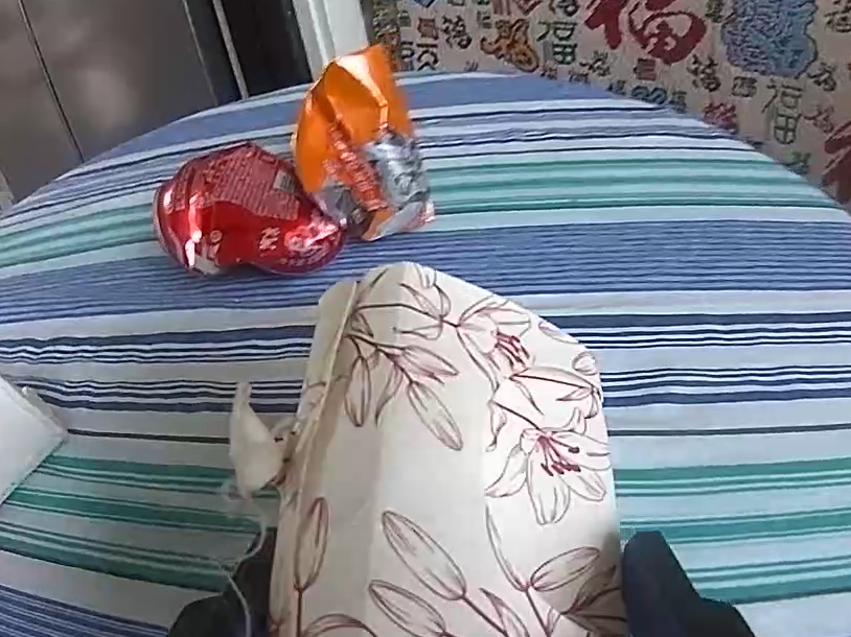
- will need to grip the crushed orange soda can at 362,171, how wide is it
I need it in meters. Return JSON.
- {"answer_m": 0.054}
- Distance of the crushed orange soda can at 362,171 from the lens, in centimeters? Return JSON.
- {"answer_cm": 26.7}
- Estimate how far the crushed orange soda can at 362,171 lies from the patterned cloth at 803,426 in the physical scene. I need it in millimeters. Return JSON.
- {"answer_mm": 202}
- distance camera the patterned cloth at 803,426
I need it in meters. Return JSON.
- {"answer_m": 0.189}
